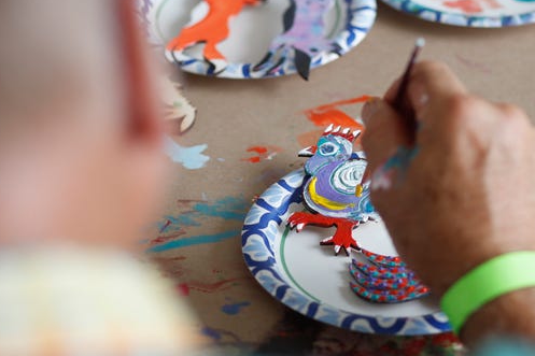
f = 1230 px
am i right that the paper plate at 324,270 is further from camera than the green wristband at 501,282 yes
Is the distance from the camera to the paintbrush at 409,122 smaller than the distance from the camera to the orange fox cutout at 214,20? yes
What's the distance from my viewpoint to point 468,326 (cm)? 75.7
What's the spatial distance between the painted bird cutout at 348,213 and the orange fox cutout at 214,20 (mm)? 293
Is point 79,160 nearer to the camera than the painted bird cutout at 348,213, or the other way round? point 79,160
